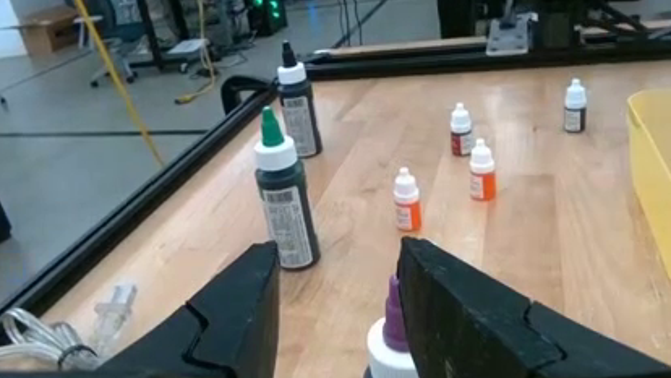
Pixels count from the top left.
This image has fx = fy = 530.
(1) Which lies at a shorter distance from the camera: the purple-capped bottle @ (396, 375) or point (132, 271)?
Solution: The purple-capped bottle @ (396, 375).
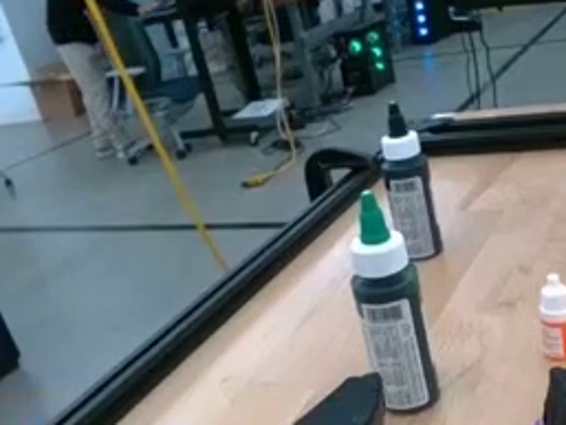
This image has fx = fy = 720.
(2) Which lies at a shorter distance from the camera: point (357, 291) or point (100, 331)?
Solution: Point (357, 291).
